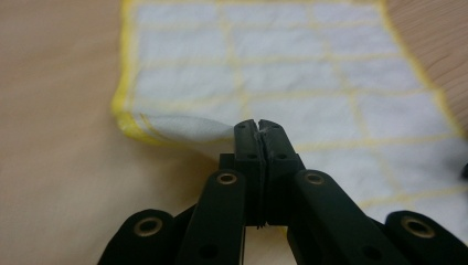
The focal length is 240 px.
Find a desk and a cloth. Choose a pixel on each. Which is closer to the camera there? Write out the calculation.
Desk: pixel (54, 137), depth ≈ 15.7 cm
Cloth: pixel (287, 71), depth ≈ 21.1 cm
Comparison: 15.7 < 21.1
Closer to the camera: desk
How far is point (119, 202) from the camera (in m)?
0.14
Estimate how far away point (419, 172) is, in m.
0.18
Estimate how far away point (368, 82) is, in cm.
21.4
